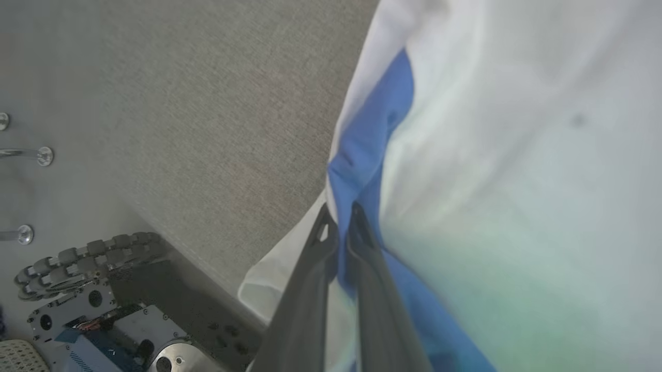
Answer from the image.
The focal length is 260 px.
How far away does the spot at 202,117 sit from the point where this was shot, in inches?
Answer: 5.4 in
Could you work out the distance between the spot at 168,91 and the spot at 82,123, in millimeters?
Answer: 74 mm
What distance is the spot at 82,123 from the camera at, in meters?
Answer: 0.158 m
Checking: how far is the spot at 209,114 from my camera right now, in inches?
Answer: 5.3 in
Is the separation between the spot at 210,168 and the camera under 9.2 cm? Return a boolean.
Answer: False
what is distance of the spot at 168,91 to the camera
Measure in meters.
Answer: 0.140 m
